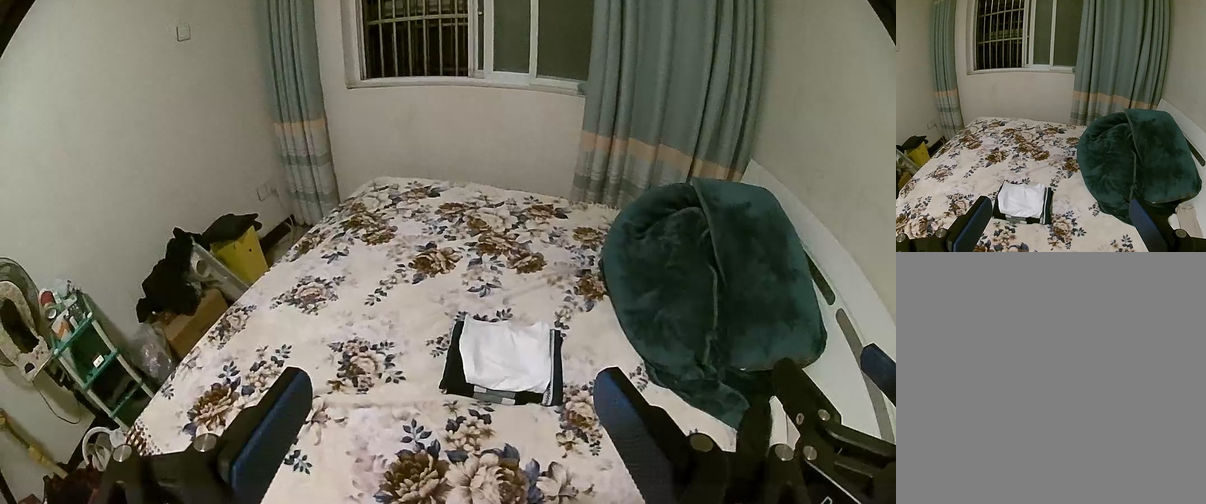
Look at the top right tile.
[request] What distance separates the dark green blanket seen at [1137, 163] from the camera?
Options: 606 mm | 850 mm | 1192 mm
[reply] 850 mm
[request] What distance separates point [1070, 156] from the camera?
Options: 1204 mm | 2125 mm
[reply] 1204 mm
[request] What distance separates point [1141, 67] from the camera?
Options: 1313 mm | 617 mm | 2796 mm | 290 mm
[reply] 1313 mm
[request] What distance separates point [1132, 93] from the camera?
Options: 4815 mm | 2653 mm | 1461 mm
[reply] 1461 mm
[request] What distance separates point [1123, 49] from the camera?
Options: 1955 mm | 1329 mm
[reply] 1329 mm
